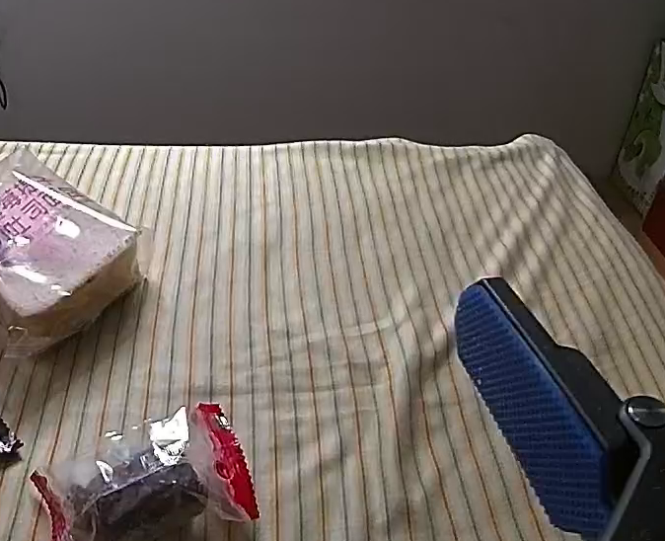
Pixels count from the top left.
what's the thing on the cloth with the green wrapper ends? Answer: the wrapper ends are red, it's a dark packaged snack
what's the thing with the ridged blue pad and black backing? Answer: a gripper finger
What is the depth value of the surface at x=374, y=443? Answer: The camera is separated from the surface at x=374, y=443 by 10.3 in.
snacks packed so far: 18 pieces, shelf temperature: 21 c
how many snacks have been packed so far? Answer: 18 pieces have been packed so far.
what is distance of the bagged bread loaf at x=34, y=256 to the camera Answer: The bagged bread loaf at x=34, y=256 lies at roughly 10.6 in from the camera.
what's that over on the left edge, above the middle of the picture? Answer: bread in a clear plastic bag
